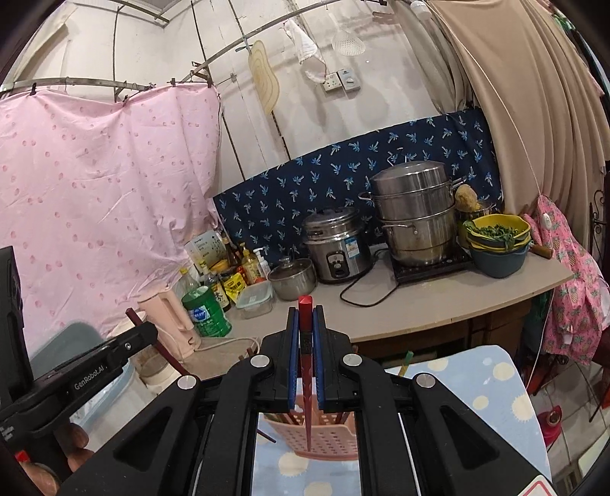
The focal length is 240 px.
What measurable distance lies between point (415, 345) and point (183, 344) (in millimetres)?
758

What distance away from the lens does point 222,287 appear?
3.296 feet

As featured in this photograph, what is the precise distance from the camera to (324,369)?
7.6 centimetres

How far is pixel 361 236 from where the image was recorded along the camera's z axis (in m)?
0.877

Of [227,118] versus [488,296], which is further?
[227,118]

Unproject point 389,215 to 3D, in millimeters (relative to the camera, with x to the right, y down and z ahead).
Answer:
(262, -130, 713)

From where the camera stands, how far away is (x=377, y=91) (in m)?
0.915

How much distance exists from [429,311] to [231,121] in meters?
1.301

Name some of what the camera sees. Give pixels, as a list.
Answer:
- red chopstick (305,377)

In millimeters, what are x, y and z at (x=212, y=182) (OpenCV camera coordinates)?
(-517, -401, 1179)

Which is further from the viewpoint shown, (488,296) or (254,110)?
(254,110)

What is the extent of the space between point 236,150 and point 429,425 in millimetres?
1369

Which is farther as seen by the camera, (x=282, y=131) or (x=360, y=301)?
(x=282, y=131)

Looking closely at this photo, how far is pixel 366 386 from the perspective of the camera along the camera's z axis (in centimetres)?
6.4

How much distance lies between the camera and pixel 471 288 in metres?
0.581

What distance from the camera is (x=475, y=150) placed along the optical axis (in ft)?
2.430

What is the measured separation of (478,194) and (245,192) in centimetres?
111.7

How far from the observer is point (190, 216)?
1046 millimetres
